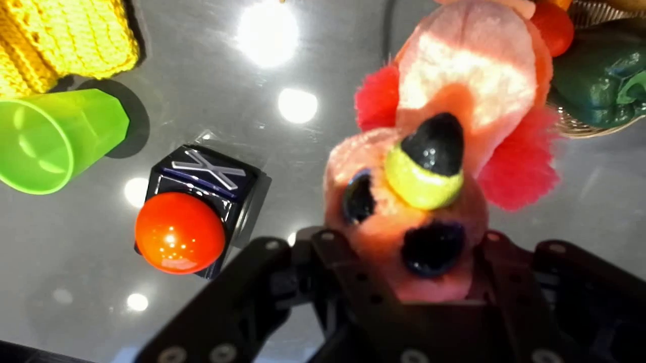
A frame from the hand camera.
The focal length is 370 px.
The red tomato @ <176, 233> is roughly 3.3 inches across.
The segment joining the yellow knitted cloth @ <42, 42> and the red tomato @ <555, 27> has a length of 18.6 inches.
